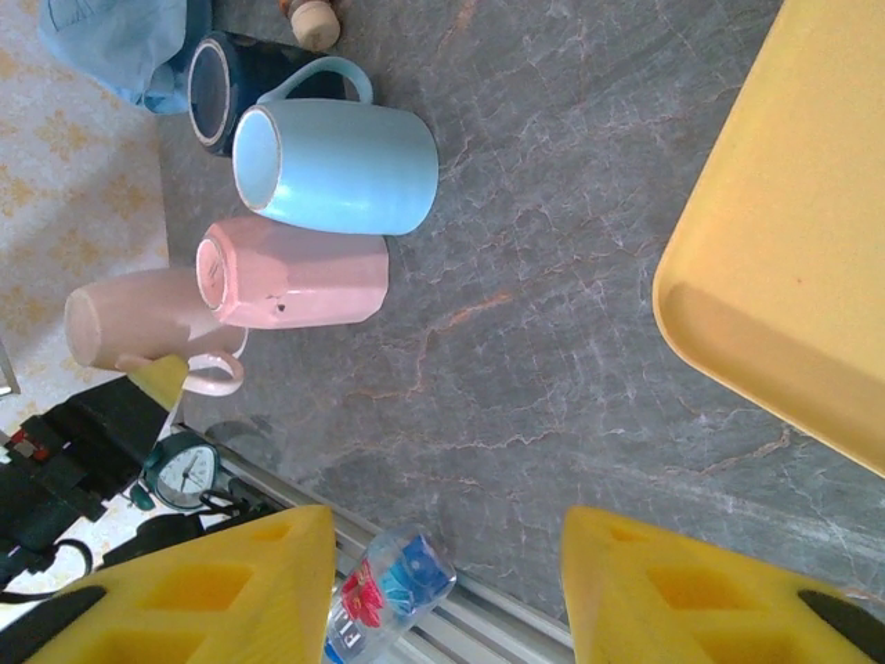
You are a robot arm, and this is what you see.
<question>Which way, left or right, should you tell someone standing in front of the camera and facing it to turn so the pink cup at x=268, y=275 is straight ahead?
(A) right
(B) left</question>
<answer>A</answer>
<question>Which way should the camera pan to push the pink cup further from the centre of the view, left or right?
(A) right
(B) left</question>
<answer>A</answer>
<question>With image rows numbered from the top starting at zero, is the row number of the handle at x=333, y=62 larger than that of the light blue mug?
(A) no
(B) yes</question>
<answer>A</answer>
